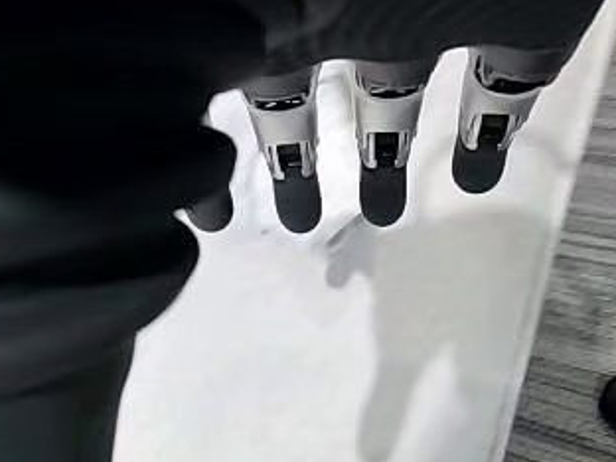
range the point at (599, 411) to the point at (230, 22) (metres):
0.592
range the point at (520, 36) to the point at (607, 291) (metres):
0.548
range the point at (611, 407) to the point at (389, 105) (metres):
0.494
front-most of the point at (419, 30), the point at (389, 105):
point at (419, 30)
the point at (520, 36) camera depth (metres):
0.095
